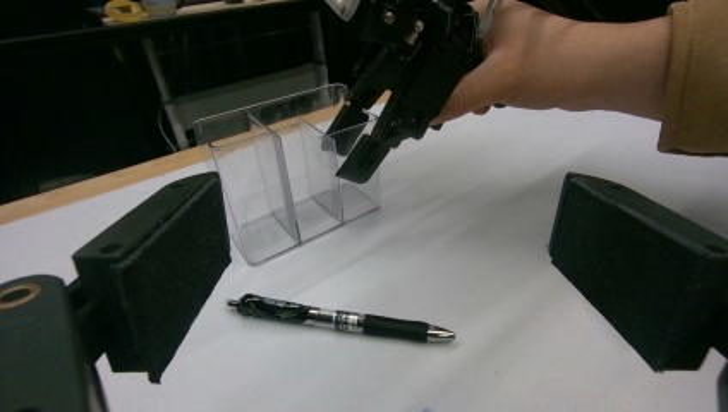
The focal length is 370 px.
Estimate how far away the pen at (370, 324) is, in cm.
24.0
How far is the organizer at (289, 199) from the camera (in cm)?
30.5
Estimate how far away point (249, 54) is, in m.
2.037
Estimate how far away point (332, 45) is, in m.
2.452
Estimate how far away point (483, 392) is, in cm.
19.8
